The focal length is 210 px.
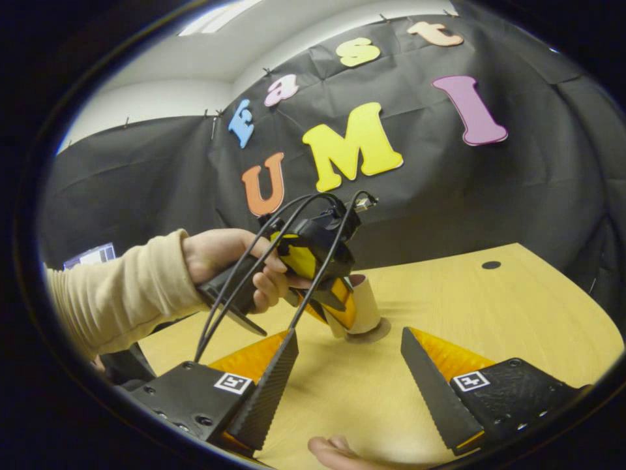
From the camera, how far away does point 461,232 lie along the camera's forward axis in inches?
19.55

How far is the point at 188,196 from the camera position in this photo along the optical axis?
1068mm

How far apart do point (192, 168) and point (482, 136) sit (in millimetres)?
1441

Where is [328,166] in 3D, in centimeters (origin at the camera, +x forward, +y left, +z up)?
(72.7, -5.1, 28.6)

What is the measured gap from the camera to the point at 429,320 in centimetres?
29.7

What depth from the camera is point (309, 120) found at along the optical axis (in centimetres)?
74.8

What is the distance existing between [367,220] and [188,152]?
1.24m

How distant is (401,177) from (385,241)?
0.24 meters

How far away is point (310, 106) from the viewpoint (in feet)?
2.41

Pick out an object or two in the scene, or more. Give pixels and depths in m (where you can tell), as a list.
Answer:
- cream sleeve (120,288)
- round coaster (380,335): 0.311 m
- white cup (364,296): 0.298 m

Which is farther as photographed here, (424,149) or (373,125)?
(373,125)

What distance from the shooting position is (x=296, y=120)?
0.79m

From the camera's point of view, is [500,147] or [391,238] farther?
[391,238]

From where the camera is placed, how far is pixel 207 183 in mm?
1151

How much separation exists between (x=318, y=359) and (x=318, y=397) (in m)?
0.10

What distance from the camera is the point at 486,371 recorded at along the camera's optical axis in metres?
0.05

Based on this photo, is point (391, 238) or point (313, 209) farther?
point (313, 209)

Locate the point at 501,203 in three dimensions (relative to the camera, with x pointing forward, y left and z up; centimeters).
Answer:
(39.4, -51.5, 10.8)
